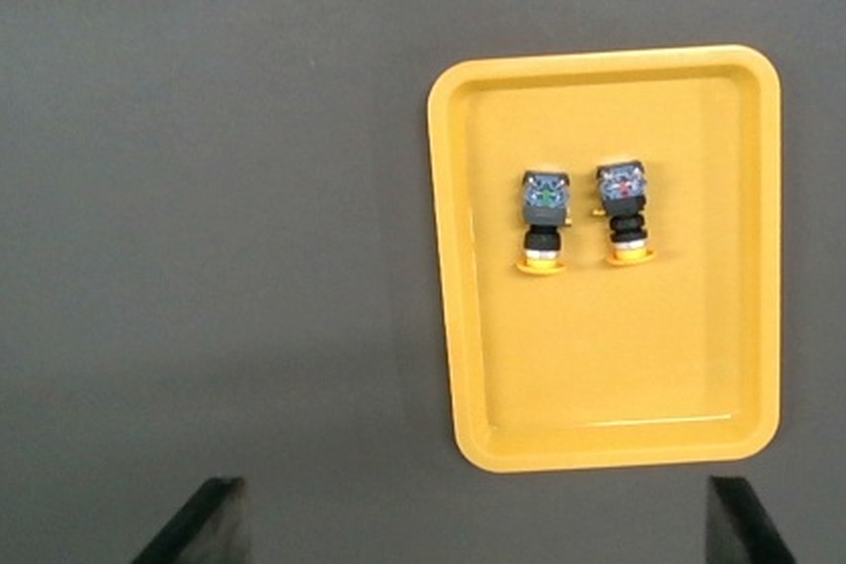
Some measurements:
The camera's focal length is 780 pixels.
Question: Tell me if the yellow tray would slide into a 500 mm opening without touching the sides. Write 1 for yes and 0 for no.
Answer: 1

